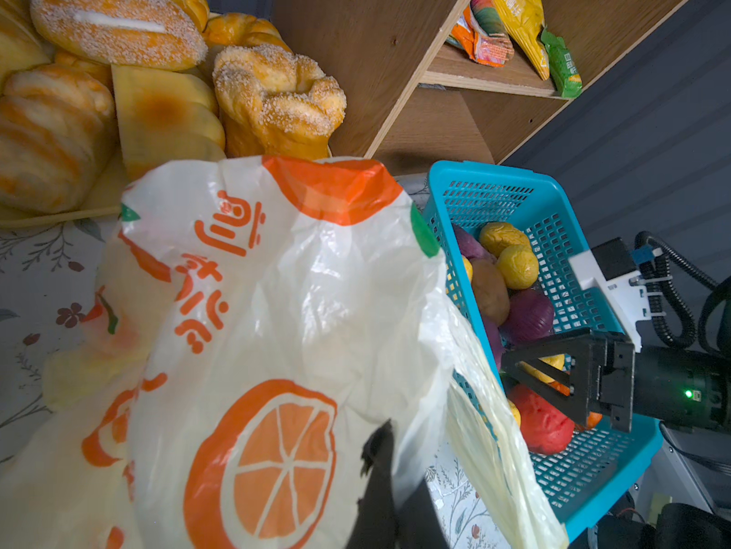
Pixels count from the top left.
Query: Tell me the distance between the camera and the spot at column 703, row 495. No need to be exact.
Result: Approx. 51 centimetres
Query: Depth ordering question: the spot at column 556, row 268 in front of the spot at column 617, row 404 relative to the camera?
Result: No
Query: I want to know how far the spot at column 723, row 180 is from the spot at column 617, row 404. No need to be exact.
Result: Approx. 40 centimetres
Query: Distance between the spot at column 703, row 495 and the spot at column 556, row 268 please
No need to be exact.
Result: Approx. 53 centimetres
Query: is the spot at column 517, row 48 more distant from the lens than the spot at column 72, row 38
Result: Yes
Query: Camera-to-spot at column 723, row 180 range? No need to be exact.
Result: Approx. 38 centimetres
